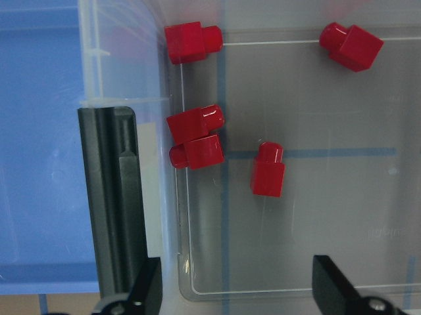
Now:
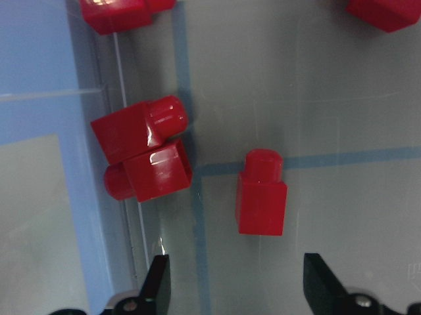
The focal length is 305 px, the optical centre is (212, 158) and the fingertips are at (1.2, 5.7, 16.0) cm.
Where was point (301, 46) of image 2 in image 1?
[299, 77]
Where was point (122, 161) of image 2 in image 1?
[183, 143]
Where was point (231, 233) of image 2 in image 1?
[246, 198]
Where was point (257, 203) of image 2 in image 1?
[265, 174]
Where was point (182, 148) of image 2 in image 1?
[219, 138]
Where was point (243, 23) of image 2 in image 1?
[262, 61]
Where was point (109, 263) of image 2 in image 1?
[167, 212]
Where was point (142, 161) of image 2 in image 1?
[196, 143]
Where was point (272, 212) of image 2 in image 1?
[274, 181]
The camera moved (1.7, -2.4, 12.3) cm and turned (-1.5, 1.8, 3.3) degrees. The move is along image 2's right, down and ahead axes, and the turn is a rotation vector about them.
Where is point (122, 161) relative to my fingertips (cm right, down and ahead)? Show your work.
Match in image 1: (183, 143)
Lens distortion: small
Corrected for the turn = (183, 143) rotated by (1.5, -1.8, -3.3) degrees = (172, 137)
Parallax in x = 172 - 122 = 50 px
Pixels from centre = 172 - 212 = -40 px
Depth = (focal length · move right - pixels from centre · move ahead) / parallax = (305 · 1.7 - (-40) · 12.3) / 50 = (518.5 - (-492)) / 50 = 1010.5 / 50 = 20.2 cm
Right of the camera = (x - centre x) · depth / focal length = (122 - 212) · 20.2 / 305 = -6.0 cm
Down from the camera = (y - centre y) · depth / focal length = (161 - 158) · 20.2 / 305 = 0.2 cm
Offset = (right, down, depth) - fingertips = (-6.0, 0.2, 20.2) - (1.2, 5.7, 16.0) = (-7.2, -5.5, 4.2) cm
Between the fingers? no
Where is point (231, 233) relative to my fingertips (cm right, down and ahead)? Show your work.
Match in image 1: (246, 198)
Lens distortion: small
Corrected for the turn = (246, 198) rotated by (1.5, -1.8, -3.3) degrees = (238, 188)
Parallax in y = 188 - 233 = -45 px
Pixels from centre = 188 - 158 = 30 px
Depth = (focal length · move down - pixels from centre · move ahead) / parallax = (305 · (-2.4) - 30 · 12.3) / (-45) = (-732 - 369) / (-45) = -1101 / (-45) = 24.5 cm
Right of the camera = (x - centre x) · depth / focal length = (231 - 212) · 24.5 / 305 = 1.5 cm
Down from the camera = (y - centre y) · depth / focal length = (233 - 158) · 24.5 / 305 = 6.0 cm
Offset = (right, down, depth) - fingertips = (1.5, 6.0, 24.5) - (1.2, 5.7, 16.0) = (0.3, 0.3, 8.5) cm
Between the fingers? no
